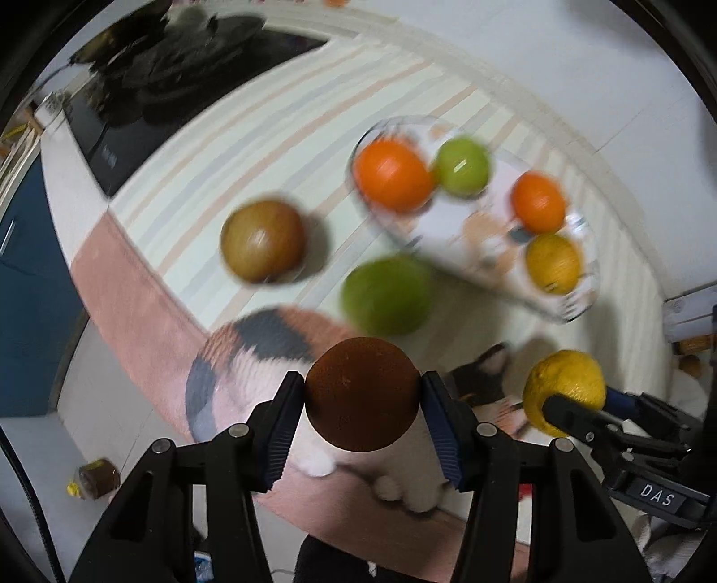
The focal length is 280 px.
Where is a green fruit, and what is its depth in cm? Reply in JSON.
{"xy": [385, 295], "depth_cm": 16.5}
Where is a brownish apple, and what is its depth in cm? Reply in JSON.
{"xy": [265, 242], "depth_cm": 15.6}
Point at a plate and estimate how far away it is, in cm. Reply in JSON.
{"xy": [578, 309], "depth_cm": 20.7}
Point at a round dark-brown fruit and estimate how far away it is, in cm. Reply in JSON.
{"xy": [363, 381], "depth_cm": 10.7}
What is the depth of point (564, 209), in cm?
19.8
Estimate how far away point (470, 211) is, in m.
0.234
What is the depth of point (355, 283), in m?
0.170
